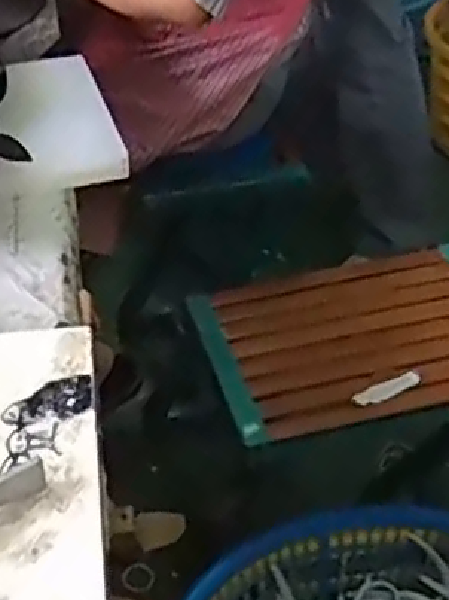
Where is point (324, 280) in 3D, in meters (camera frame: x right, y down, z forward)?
(0.114, -0.022, 1.043)

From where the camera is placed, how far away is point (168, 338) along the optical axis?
1751mm

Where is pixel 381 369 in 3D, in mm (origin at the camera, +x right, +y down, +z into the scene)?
(166, 74, 967)

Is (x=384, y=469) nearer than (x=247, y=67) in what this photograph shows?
No

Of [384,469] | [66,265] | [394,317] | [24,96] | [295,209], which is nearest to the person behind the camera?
[66,265]

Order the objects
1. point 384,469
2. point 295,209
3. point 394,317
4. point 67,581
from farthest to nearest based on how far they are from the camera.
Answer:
point 295,209 → point 384,469 → point 394,317 → point 67,581

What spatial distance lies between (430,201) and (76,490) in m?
1.469

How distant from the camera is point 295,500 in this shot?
1484 mm

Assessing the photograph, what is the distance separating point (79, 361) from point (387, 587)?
0.664 m

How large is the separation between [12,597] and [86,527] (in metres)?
0.053

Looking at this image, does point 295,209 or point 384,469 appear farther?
point 295,209

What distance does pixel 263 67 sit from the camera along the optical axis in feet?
3.870

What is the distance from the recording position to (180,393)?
175.0cm

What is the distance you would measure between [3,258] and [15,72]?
292mm

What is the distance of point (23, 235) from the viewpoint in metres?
0.717

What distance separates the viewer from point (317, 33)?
1.500 m

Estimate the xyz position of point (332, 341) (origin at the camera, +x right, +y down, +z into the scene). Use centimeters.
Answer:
(11.7, 4.6, 99.0)

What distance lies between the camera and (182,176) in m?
1.226

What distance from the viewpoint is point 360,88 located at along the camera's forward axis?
1.632 metres

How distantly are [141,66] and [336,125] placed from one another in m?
0.588

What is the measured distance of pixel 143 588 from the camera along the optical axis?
52.30 inches

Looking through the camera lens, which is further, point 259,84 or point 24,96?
point 259,84

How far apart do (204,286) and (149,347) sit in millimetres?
192
